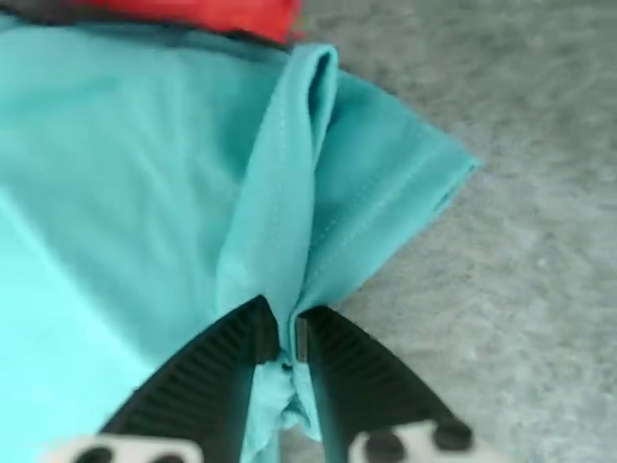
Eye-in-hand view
<question>Tell me how far into the scene the surface at (x=591, y=74) sits, measured from the camera. Measure in cm.</question>
<answer>Somewhere near 13.3 centimeters.</answer>
<question>Report the depth value at the surface at (x=573, y=430). Measure in cm.</question>
<answer>17.0 centimeters from the camera.</answer>
<question>At what distance from the camera does the surface at (x=560, y=323) appear, in cm?</question>
<answer>Estimated at 15.7 centimeters.</answer>
<question>Estimate the camera's range to the surface at (x=430, y=97). Measure in cm.</question>
<answer>Its depth is about 14.0 centimeters.</answer>
<question>Is the surface at (x=529, y=307) nearer the camera than the surface at (x=592, y=31), or is it the reverse?</question>
<answer>Looks like the surface at (x=592, y=31).</answer>
<question>Compute the norm of the vector from the surface at (x=197, y=122) to the surface at (x=592, y=31). Measure in cm.</question>
<answer>Straight line: 12.4 centimeters.</answer>
